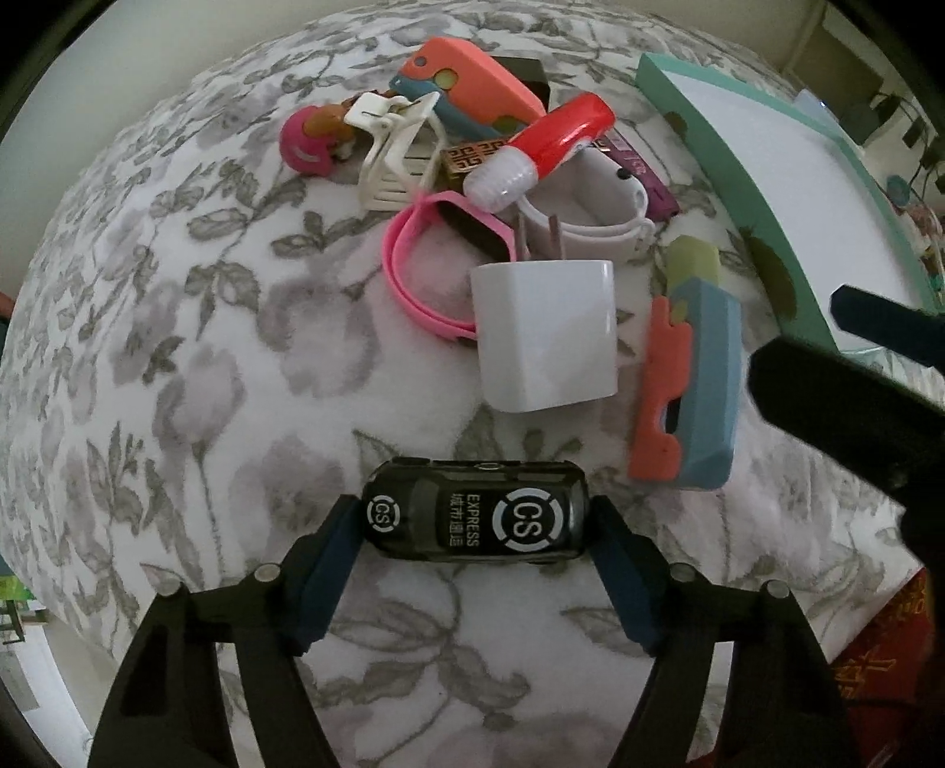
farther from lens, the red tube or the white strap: white strap
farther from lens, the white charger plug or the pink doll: pink doll
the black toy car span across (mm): 29
